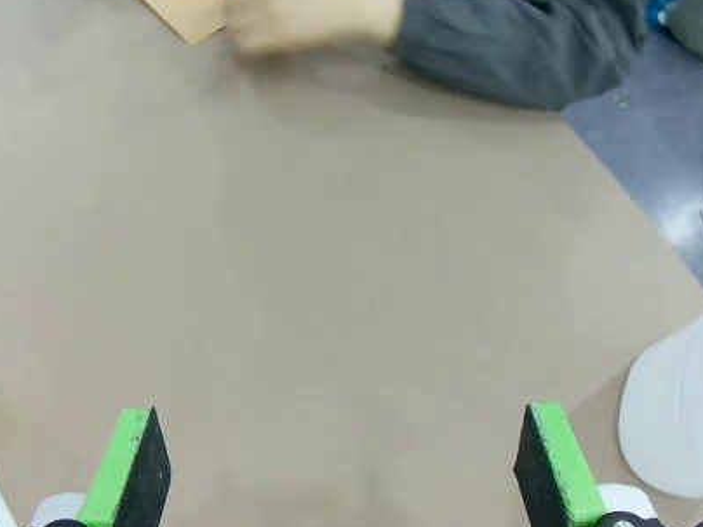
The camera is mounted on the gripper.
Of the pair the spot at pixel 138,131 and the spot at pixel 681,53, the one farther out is the spot at pixel 681,53.
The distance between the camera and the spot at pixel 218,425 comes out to 43.8 centimetres.
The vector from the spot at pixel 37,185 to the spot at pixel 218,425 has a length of 25.7 centimetres.
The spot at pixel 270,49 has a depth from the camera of 51.7 centimetres.
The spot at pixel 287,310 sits 47.9 centimetres from the camera.
